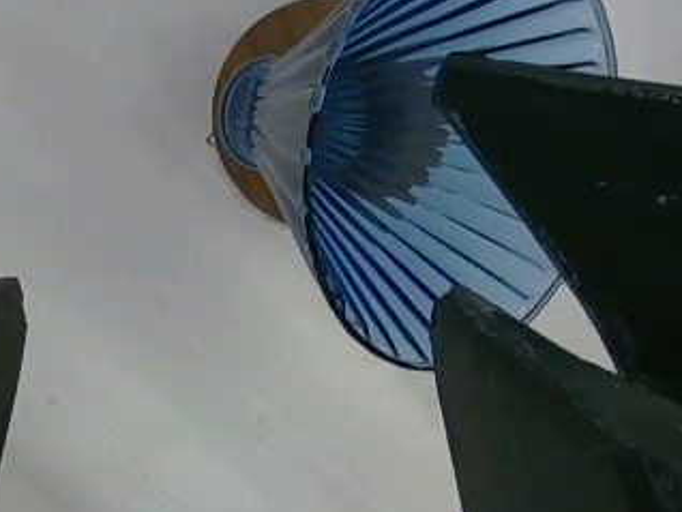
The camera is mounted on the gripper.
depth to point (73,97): 43.9cm.
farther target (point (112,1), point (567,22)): Point (112,1).
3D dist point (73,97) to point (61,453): 20.0cm.
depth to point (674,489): 7.4cm.
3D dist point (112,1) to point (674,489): 42.1cm.
